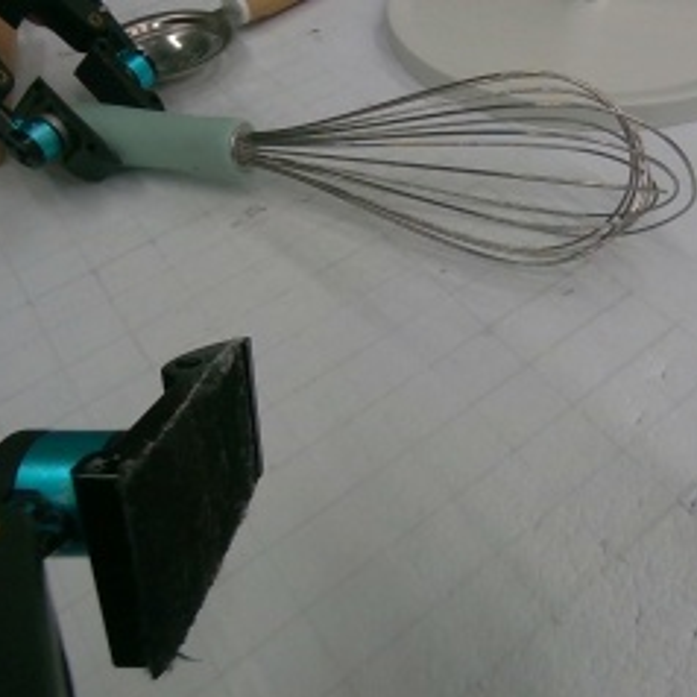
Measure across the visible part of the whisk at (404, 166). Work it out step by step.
Actual span ≈ 23.3 cm
Edges: (127, 166), (689, 166)
Apparent span = 689 − 127 = 562 px
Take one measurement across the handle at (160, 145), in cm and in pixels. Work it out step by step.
Actual span ≈ 2.3 cm
Edges: (158, 169), (164, 111)
Apparent span = √((164 − 158)² + (169 − 111)²) = 58 px
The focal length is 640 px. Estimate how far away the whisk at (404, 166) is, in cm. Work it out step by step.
Distance from the camera = focal length × actual span ÷ apparent span = 640 × 23.3 ÷ 562 = 26.5 cm
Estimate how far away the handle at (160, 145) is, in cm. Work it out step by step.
Distance from the camera = focal length × actual span ÷ apparent span = 640 × 2.3 ÷ 58 = 25.4 cm
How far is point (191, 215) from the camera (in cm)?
25.4
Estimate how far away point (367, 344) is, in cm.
20.9
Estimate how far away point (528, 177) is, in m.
0.255
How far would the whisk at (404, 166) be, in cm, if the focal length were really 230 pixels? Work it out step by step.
Distance from the camera = focal length × actual span ÷ apparent span = 230 × 23.3 ÷ 562 = 9.5 cm
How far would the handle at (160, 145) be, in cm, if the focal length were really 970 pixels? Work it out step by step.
Distance from the camera = focal length × actual span ÷ apparent span = 970 × 2.3 ÷ 58 = 38.5 cm
